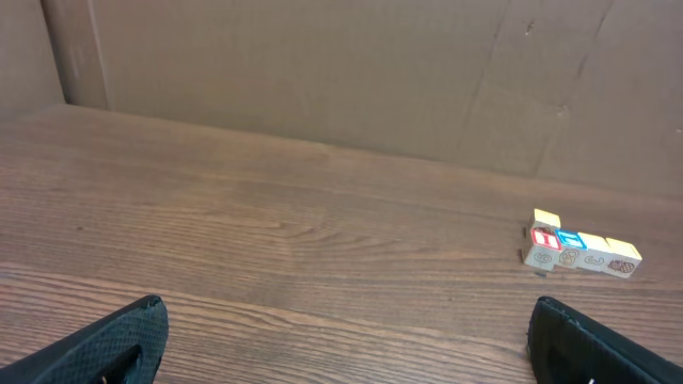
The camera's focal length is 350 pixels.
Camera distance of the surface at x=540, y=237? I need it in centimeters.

39.1 cm

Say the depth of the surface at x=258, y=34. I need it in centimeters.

54.4 cm

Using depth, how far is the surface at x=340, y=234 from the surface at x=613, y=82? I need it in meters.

0.493 m

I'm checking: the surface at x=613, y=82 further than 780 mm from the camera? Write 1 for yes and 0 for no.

0

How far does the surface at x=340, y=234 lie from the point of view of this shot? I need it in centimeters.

39.8 cm

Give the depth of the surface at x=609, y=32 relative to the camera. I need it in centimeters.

49.9 cm

